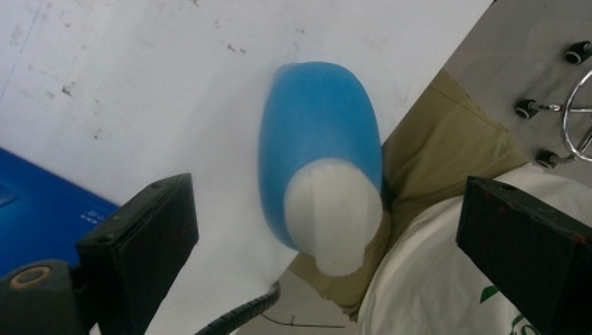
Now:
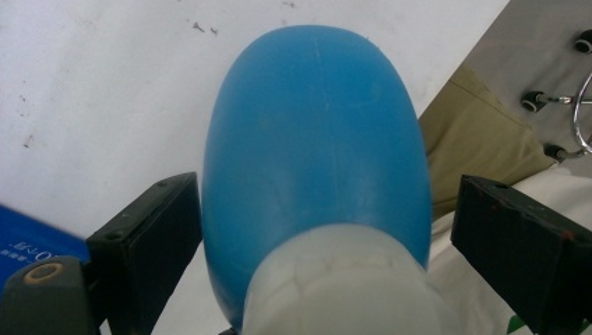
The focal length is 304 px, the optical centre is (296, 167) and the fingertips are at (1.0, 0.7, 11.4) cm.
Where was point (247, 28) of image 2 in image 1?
[268, 49]
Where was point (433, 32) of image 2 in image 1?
[411, 51]
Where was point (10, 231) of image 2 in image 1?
[83, 202]
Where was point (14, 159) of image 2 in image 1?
[86, 147]
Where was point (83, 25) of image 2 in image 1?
[145, 47]
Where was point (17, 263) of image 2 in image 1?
[91, 225]
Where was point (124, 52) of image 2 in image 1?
[174, 66]
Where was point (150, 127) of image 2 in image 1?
[190, 124]
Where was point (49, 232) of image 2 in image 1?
[109, 205]
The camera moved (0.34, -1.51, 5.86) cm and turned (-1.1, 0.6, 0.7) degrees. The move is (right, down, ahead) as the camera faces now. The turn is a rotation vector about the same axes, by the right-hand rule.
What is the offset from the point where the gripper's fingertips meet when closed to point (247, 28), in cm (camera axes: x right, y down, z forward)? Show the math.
Match in image 1: (268, 49)
Lens distortion: small
Corrected for the turn = (268, 49) rotated by (1.1, -0.6, -0.7) degrees = (263, 42)
Parallax in x = 263 - 247 = 16 px
Pixels from centre = 263 - 296 = -33 px
Depth = (focal length · move right - pixels from centre · move ahead) / parallax = (304 · 0.34 - (-33) · 5.86) / 16 = (103.36 - (-193.38)) / 16 = 296.74 / 16 = 18.5 cm
Right of the camera = (x - centre x) · depth / focal length = (247 - 296) · 18.5 / 304 = -3.0 cm
Down from the camera = (y - centre y) · depth / focal length = (28 - 167) · 18.5 / 304 = -8.5 cm
From the fingertips = (right, down, depth) - fingertips = (-3.0, -8.5, 18.5) - (1.0, 0.7, 11.4) = (-4.0, -9.2, 7.1) cm
Is that point where the fingertips would close? no
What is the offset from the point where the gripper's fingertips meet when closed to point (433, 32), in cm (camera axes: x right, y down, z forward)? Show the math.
Match in image 1: (411, 51)
Lens distortion: small
Corrected for the turn = (411, 51) rotated by (1.1, -0.6, -0.7) degrees = (407, 43)
Parallax in x = 407 - 433 = -26 px
Pixels from centre = 407 - 296 = 111 px
Depth = (focal length · move right - pixels from centre · move ahead) / parallax = (304 · 0.34 - 111 · 5.86) / (-26) = (103.36 - 650.46) / (-26) = -547.1 / (-26) = 21.0 cm
Right of the camera ≈ 9.6 cm
Down from the camera ≈ -9.4 cm
From the fingertips = (right, down, depth) - fingertips = (9.6, -9.4, 21.0) - (1.0, 0.7, 11.4) = (8.6, -10.1, 9.6) cm
Is that point where the fingertips would close? no
